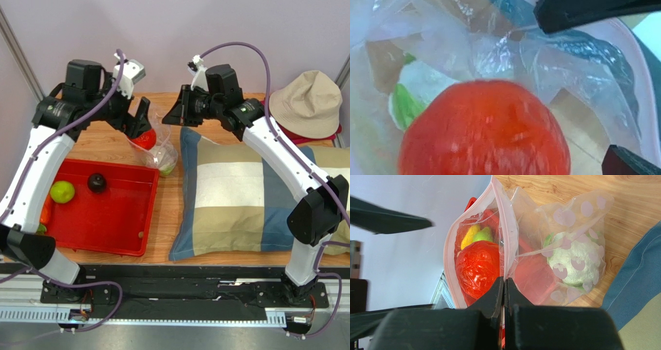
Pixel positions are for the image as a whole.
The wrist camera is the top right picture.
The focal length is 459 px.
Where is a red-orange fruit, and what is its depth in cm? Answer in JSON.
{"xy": [486, 159], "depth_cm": 17.2}
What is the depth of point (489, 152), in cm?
17.3
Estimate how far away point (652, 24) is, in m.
0.354
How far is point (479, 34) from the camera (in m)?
0.203
